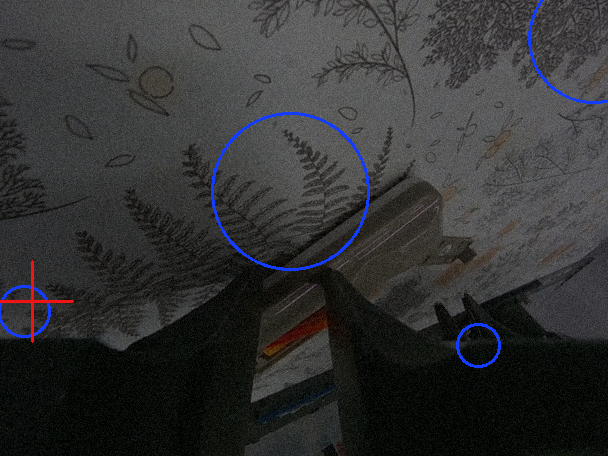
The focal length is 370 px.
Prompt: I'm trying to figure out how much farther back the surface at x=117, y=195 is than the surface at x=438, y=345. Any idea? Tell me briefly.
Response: Roughly 0.8 in farther from the camera.

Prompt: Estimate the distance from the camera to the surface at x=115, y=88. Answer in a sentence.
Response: It's about 3.1 in away.

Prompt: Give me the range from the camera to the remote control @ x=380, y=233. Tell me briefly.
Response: 5.8 in.

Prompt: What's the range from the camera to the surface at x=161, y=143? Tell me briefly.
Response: Somewhere near 3.6 in.

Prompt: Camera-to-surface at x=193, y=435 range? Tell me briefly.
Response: Depth: 2.7 in.

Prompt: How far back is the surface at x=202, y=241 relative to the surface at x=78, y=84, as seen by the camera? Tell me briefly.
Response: By about 2.0 in.

